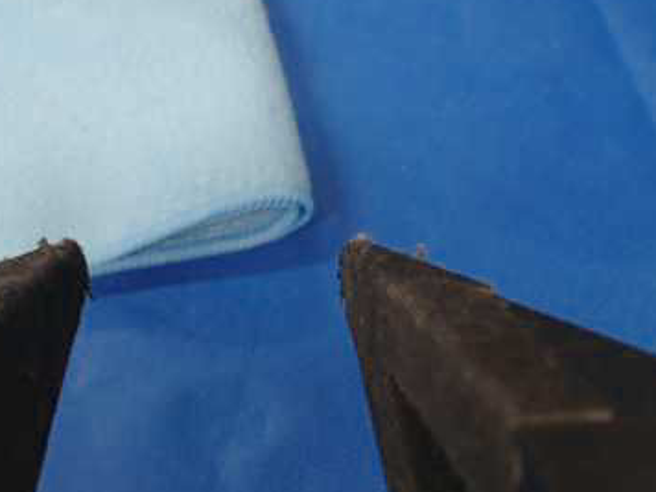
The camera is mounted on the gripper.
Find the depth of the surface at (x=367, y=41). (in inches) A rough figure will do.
Looks like 16 inches.
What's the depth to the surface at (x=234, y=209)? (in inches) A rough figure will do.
14 inches, roughly.
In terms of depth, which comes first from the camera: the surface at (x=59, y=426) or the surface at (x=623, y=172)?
The surface at (x=59, y=426) is closer.
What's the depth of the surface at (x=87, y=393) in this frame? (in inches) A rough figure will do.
About 13 inches.
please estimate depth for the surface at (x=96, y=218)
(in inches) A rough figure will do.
The depth is 14 inches.
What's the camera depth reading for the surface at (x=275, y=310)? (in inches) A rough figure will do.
Estimated at 14 inches.
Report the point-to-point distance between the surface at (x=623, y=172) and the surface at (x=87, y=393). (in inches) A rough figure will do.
Close to 7 inches.
